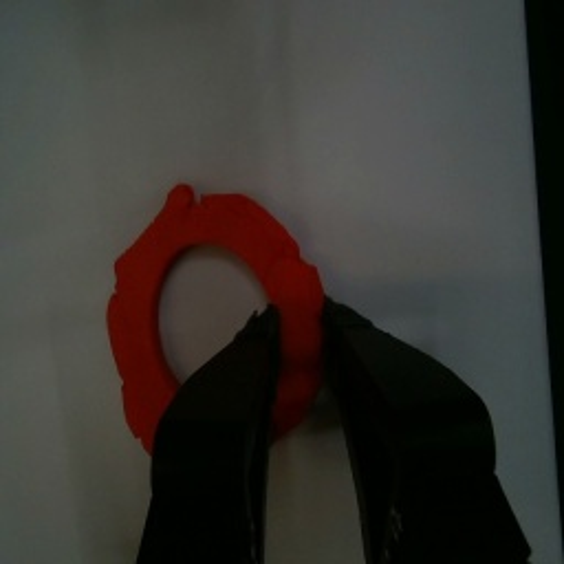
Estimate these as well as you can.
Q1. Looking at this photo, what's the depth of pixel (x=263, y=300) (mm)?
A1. 144

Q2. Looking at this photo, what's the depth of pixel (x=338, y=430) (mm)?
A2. 143

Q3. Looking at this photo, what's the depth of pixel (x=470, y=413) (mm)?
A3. 72

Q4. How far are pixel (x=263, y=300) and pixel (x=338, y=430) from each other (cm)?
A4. 5.1

